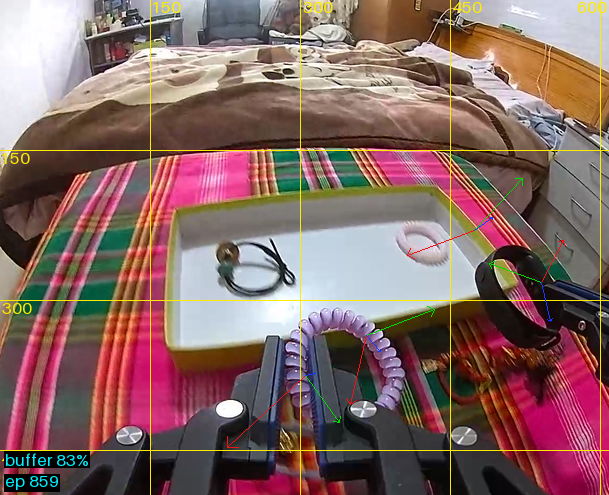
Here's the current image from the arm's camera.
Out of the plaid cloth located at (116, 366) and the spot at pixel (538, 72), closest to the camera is the plaid cloth located at (116, 366).
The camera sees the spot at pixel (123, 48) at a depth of 193.2 cm.
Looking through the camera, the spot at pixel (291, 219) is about 31.7 cm away.
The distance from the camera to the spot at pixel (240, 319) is 23.4 cm.
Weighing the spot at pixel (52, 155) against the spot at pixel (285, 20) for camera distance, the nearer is the spot at pixel (52, 155).
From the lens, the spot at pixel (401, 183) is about 40.3 cm away.
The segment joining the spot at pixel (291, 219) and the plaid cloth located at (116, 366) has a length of 20.5 cm.
